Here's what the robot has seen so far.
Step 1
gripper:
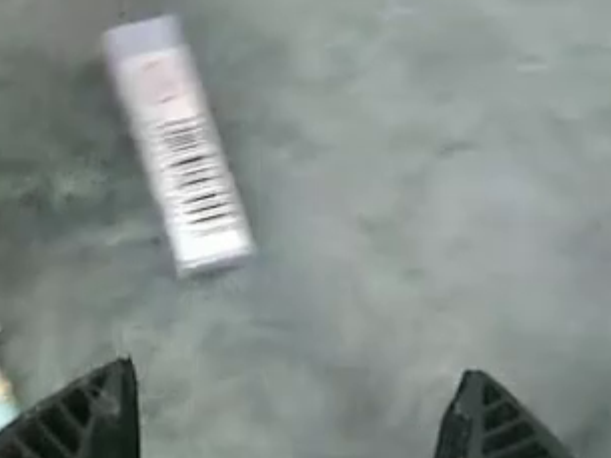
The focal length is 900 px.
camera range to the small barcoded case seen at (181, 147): 0.21 meters.
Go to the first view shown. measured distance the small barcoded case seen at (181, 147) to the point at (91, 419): 0.10 meters.
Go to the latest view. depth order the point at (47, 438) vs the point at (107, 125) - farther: The point at (107, 125).
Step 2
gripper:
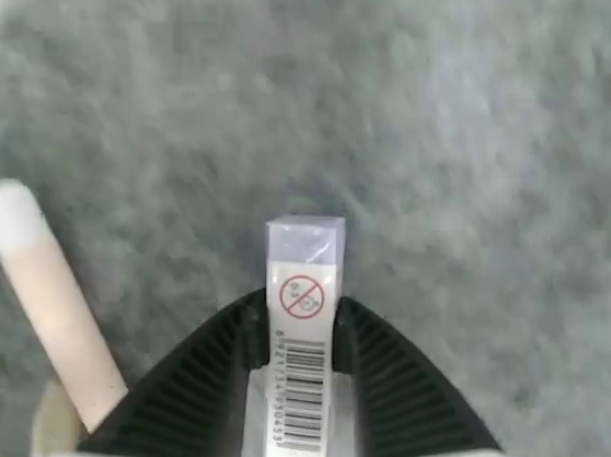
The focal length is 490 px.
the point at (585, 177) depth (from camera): 0.12 meters.
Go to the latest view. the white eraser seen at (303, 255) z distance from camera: 0.11 meters.
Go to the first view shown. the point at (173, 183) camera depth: 0.20 meters.
